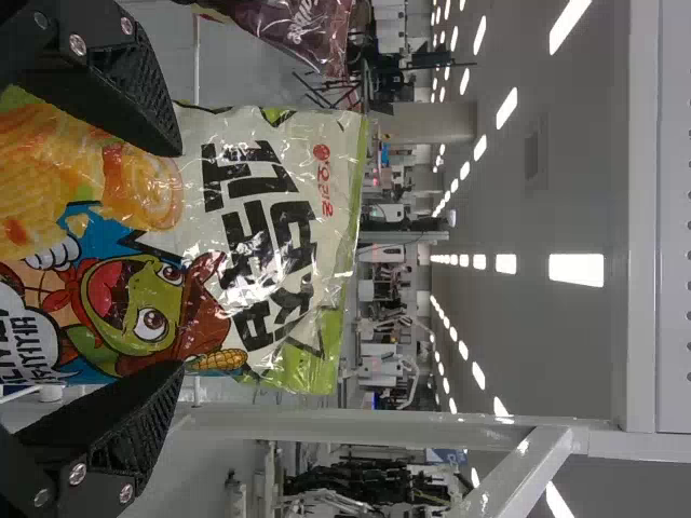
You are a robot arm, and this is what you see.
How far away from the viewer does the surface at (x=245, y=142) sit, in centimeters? Close to 22 centimetres.
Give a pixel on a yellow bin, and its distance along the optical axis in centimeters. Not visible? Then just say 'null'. null
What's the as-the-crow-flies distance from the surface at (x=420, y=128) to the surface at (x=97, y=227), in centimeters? Estimated: 638 centimetres.
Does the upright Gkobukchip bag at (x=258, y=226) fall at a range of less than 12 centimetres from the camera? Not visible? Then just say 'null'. No
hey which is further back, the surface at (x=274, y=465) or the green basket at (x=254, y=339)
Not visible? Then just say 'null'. null
